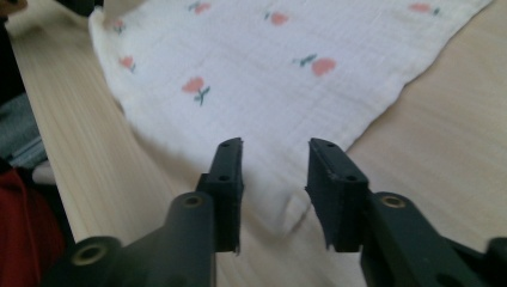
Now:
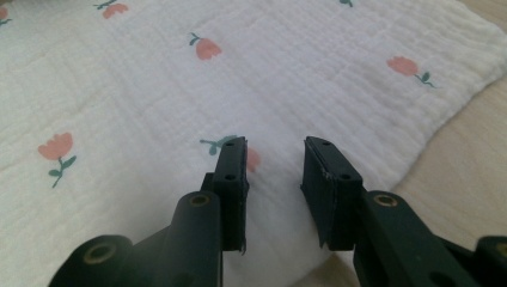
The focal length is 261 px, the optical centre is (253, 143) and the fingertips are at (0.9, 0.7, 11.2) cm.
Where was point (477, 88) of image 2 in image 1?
[474, 12]
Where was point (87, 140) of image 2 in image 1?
[213, 79]
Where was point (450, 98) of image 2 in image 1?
[455, 19]
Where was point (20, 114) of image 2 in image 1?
[160, 71]
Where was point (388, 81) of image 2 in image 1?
[410, 17]
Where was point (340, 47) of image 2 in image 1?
[373, 3]
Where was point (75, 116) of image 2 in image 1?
[199, 69]
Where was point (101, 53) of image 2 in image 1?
[203, 31]
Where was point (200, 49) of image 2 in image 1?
[274, 19]
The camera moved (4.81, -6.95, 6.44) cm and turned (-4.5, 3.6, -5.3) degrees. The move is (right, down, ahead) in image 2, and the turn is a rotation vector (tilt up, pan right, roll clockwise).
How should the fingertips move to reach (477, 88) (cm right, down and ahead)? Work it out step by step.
Same point in image 1: (474, 12)
Lens distortion: small
With the camera's turn undone = (474, 12) rotated by (4.5, -3.6, 5.3) degrees = (467, 13)
Disparity in y = 13 − 88 = -75 px
Pixels from centre = 13 − 143 = -130 px
Depth = (focal length × move down − pixels from centre × move ahead) ÷ disparity = (261 × (-6.95) − (-130) × 6.44) ÷ (-75) = (-1813.95 − (-837.2)) ÷ (-75) = -976.75 ÷ (-75) = 13.0 cm
Right of the camera ≈ 11.3 cm
Down from the camera ≈ -2.8 cm
From the fingertips = (right, down, depth) − fingertips = (11.3, -2.8, 13.0) − (0.9, 0.7, 11.2) = (10.4, -3.5, 1.8) cm
Would the fingertips close on that exact spot? no
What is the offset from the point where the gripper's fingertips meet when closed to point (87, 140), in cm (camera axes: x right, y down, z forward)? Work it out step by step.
Same point in image 1: (213, 79)
Lens distortion: small
With the camera's turn undone = (213, 79) rotated by (4.5, -3.6, 5.3) degrees = (202, 52)
Disparity in x = 202 − 87 = 115 px
Pixels from centre = 202 − 253 = -51 px
Depth = (focal length × move right − pixels from centre × move ahead) ÷ disparity = (261 × 4.81 − (-51) × 6.44) ÷ 115 = (1255.41 − (-328.44)) ÷ 115 = 1583.85 ÷ 115 = 13.8 cm
Right of the camera = (x − centre x) × depth ÷ focal length = (87 − 253) × 13.8 ÷ 261 = -8.8 cm
Down from the camera = (y − centre y) × depth ÷ focal length = (140 − 143) × 13.8 ÷ 261 = -0.2 cm
From the fingertips = (right, down, depth) − fingertips = (-8.8, -0.2, 13.8) − (0.9, 0.7, 11.2) = (-9.7, -0.9, 2.6) cm
Would the fingertips close on that exact spot? no
